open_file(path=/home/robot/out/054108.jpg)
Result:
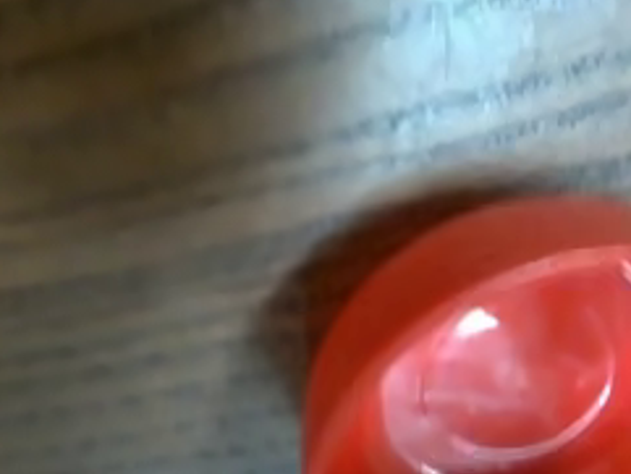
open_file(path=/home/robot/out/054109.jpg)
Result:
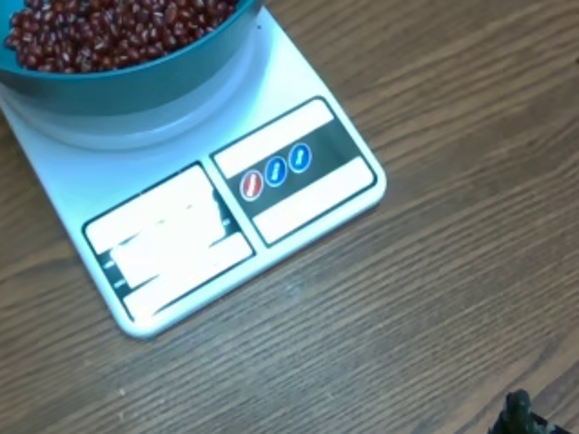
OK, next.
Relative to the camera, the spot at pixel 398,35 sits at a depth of 35.7 centimetres.
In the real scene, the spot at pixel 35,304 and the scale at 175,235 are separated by 8.0 centimetres, point to point.
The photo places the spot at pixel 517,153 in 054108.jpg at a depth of 11.5 centimetres.
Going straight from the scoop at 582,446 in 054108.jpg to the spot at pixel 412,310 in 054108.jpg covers 4.5 centimetres.
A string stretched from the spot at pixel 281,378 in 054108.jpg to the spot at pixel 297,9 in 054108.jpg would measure 5.1 centimetres.
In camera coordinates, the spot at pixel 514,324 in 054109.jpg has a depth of 30.1 centimetres.
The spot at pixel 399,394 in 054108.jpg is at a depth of 11.8 centimetres.
